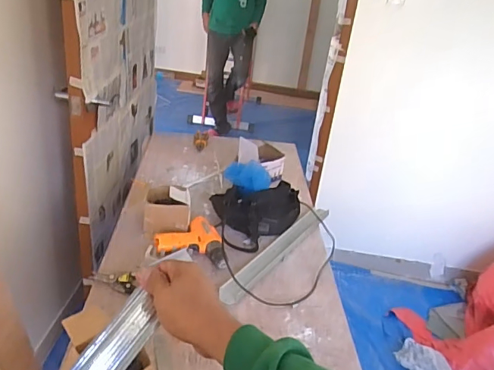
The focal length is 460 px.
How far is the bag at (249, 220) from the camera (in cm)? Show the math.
Opposite edges: (210, 201), (300, 201)
Real size ≈ 26.1 cm
Apparent size = 300 - 210 = 90 px
Depth = focal length * real size / apparent size = 460 * 26.1 / 90 = 133.4 cm
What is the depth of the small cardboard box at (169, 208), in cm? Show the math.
Opposite edges: (165, 185), (165, 232)
Real size ≈ 13.1 cm
Apparent size = 232 - 185 = 47 px
Depth = focal length * real size / apparent size = 460 * 13.1 / 47 = 128.2 cm
